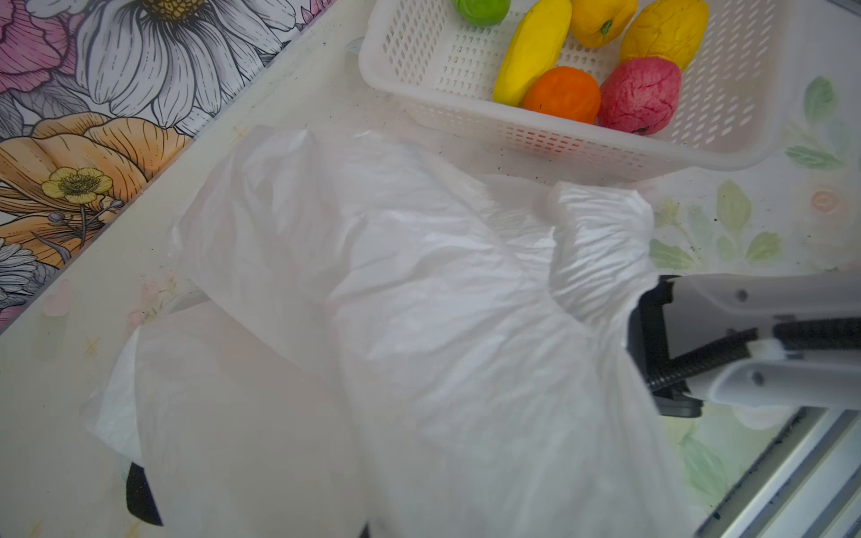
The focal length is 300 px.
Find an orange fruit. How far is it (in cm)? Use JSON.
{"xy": [563, 94], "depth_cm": 29.1}
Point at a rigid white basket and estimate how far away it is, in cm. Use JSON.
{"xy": [428, 58], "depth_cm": 38.8}
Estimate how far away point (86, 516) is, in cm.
35.6
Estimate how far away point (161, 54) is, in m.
0.384
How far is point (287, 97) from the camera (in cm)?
44.0
